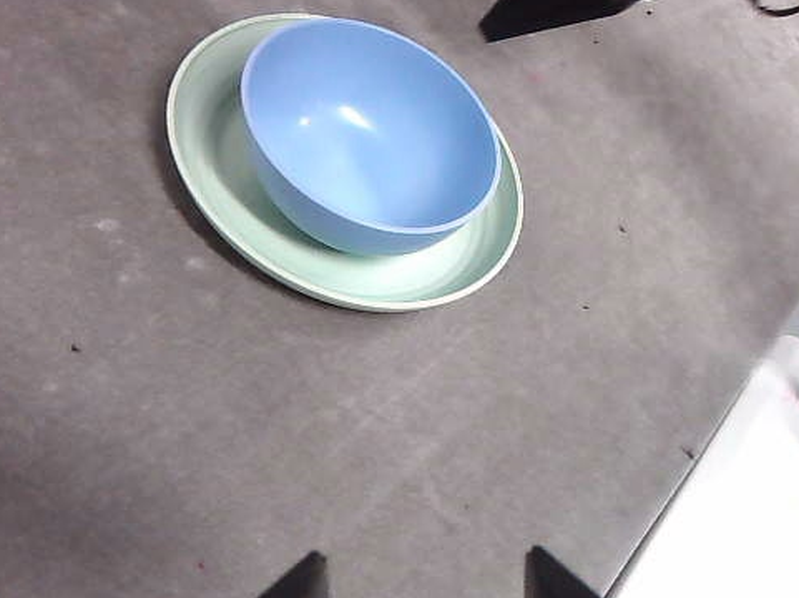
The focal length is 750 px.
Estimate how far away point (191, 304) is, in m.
0.362
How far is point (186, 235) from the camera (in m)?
0.378
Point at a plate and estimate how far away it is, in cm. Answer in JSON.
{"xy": [455, 266], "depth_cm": 43.0}
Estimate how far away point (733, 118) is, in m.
0.624
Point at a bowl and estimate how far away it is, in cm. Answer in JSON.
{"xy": [374, 145], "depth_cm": 44.8}
